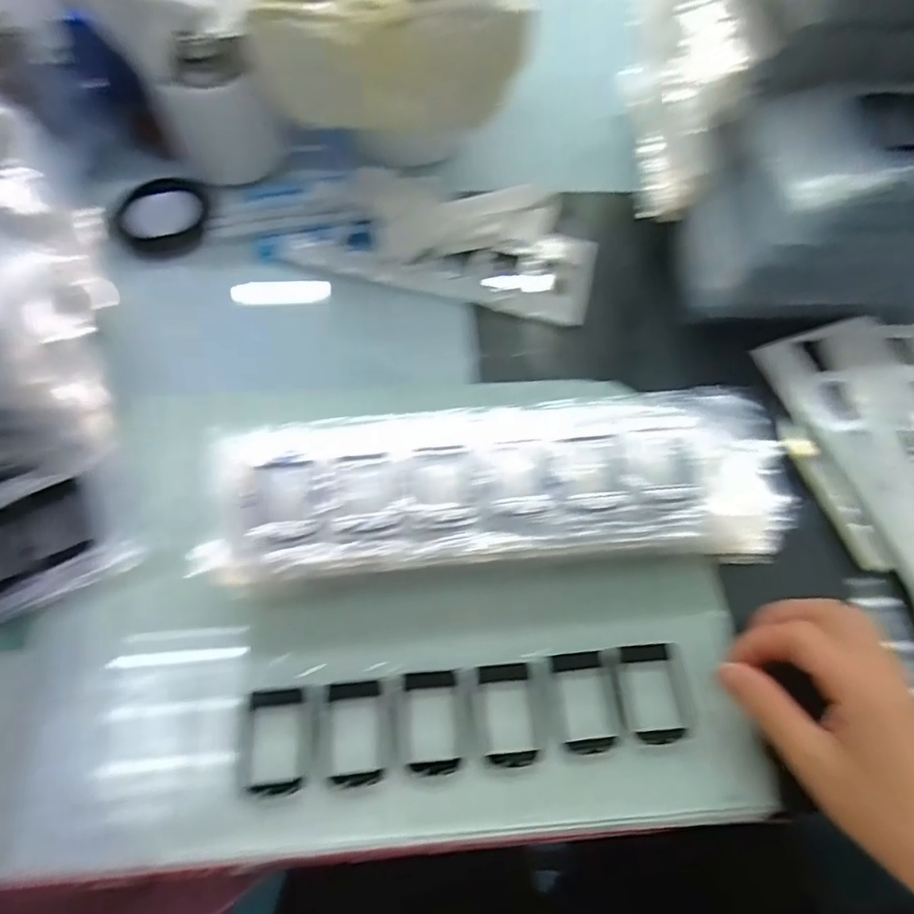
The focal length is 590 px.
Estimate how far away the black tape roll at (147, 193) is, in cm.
47.5
